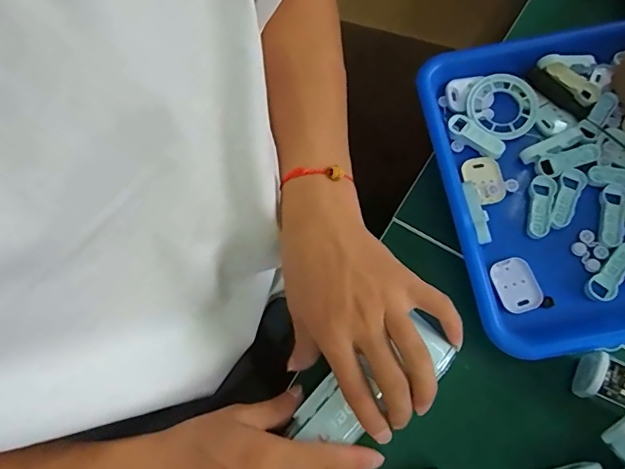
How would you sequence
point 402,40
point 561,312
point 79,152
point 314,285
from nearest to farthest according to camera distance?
point 79,152, point 314,285, point 561,312, point 402,40

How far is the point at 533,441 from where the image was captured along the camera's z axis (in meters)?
0.315

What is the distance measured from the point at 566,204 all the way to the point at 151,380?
331 mm

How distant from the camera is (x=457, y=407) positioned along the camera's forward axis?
330mm

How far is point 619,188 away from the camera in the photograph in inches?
14.02

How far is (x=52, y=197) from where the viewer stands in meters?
0.191

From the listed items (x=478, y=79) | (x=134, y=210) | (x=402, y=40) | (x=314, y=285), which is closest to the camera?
(x=134, y=210)

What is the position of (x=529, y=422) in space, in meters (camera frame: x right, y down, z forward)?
(0.150, 0.130, 0.320)

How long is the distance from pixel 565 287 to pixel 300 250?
0.675 feet

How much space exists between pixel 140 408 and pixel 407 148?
632 millimetres

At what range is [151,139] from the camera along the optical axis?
8.30 inches

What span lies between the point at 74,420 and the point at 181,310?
8.5 centimetres

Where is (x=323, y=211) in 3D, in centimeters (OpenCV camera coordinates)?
(0.7, -1.4, 28.9)

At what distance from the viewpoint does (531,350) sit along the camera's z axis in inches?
12.22

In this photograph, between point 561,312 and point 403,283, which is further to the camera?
point 561,312

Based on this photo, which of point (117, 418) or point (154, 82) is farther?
point (117, 418)

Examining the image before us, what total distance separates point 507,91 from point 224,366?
12.67 inches

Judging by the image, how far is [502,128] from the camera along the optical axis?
0.384 meters

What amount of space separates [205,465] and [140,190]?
169mm

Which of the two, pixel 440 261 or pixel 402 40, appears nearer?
pixel 440 261

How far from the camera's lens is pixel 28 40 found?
0.155 meters

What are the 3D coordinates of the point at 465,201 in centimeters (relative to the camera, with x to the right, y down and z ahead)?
(11.7, -2.5, 35.2)

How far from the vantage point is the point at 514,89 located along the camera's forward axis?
0.390 metres
